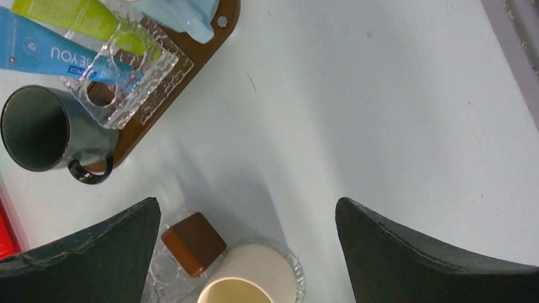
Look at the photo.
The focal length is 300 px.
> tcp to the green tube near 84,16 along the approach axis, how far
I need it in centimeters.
18.9 cm
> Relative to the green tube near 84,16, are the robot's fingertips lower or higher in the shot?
lower
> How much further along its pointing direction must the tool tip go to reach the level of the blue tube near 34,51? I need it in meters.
0.152 m
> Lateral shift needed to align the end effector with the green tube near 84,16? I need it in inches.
5.7 in left
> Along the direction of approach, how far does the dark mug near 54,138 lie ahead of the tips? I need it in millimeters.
177 mm
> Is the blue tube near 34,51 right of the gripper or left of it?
left
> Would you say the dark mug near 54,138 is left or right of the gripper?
left
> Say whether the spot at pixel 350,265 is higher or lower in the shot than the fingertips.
lower
